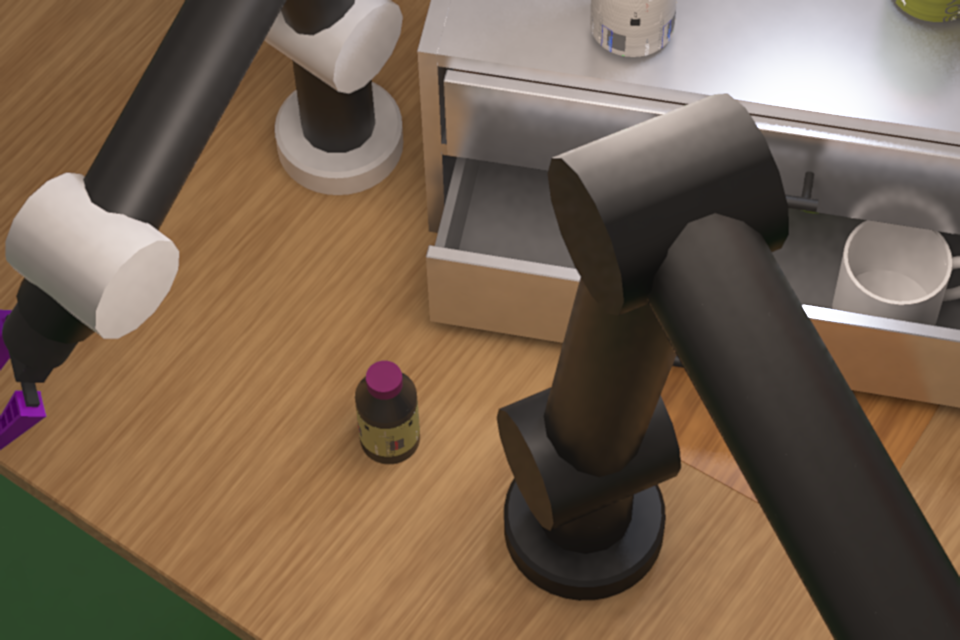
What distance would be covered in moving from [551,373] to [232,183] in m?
0.357

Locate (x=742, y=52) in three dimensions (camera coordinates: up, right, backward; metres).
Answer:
(0.217, 0.213, -1.894)

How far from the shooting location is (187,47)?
5.890 feet

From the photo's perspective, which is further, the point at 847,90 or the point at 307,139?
the point at 307,139

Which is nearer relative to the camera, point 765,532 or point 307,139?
point 765,532

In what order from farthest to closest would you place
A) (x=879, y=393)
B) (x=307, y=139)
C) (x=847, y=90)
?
(x=307, y=139), (x=879, y=393), (x=847, y=90)

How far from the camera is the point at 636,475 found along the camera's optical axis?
180.6 centimetres

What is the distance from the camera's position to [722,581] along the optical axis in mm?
1943

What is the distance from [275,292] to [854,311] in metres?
0.514

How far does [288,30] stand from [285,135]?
17.3 cm

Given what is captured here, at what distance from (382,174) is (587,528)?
0.441 metres

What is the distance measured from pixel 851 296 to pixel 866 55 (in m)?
0.215

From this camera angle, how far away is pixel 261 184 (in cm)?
215.8

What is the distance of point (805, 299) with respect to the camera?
2.061 meters

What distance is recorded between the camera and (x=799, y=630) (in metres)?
1.919

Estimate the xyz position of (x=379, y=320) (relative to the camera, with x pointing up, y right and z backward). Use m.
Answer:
(0.000, -0.090, -2.080)

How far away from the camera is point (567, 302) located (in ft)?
6.511

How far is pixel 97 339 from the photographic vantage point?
81.66 inches

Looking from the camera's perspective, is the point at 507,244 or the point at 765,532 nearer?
the point at 765,532

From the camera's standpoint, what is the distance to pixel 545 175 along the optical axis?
213.4cm

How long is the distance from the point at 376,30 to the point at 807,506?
818 millimetres

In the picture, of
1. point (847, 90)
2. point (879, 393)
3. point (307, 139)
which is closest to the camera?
point (847, 90)

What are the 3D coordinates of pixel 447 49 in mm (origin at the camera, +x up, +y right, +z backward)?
(220, -26, -1901)
